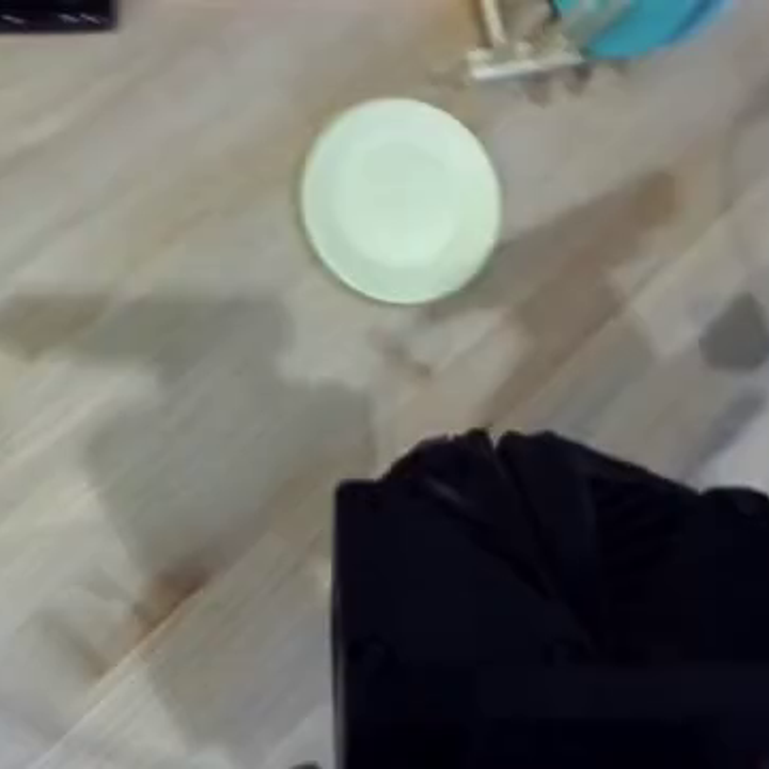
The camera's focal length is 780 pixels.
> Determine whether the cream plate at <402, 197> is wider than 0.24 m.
no
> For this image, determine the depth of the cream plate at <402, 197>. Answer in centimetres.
43.6 cm
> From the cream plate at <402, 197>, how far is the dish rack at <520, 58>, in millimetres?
106 mm
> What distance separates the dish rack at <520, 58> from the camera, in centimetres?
44.3 cm
